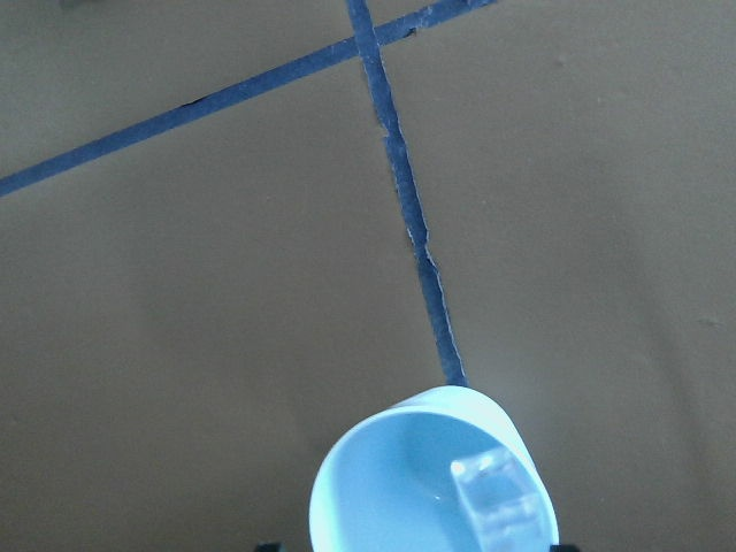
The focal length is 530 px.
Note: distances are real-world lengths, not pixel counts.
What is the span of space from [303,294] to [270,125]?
0.283ft

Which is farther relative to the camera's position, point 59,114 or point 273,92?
point 59,114

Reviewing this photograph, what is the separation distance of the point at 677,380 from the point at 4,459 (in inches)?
14.24

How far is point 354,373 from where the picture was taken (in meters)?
0.26

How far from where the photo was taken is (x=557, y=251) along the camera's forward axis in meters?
0.23

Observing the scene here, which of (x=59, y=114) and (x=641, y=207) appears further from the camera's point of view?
(x=59, y=114)

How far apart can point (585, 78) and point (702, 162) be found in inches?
2.32

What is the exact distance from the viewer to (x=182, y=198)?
28.0 cm

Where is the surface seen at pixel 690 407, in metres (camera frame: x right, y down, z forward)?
(0.133, 0.055, 0.219)

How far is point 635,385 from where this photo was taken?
0.22 metres

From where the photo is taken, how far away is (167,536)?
28.4cm

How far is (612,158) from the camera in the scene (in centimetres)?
22.6

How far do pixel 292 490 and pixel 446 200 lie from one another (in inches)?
6.35

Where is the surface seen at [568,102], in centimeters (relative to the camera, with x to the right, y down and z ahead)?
(8.6, -7.4, 23.0)

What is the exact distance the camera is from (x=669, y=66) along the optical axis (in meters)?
0.22

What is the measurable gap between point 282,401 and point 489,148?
15.7 cm

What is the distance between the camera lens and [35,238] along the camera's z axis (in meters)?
0.30

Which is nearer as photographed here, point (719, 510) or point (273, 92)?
point (719, 510)

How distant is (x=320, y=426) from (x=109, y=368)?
0.410 feet

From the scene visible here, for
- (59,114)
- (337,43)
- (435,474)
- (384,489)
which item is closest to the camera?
(384,489)

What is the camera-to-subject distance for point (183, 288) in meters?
0.28

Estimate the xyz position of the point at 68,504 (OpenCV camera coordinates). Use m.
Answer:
(-0.171, 0.131, 0.300)

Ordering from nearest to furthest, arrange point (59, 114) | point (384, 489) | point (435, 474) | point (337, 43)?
point (384, 489)
point (435, 474)
point (337, 43)
point (59, 114)
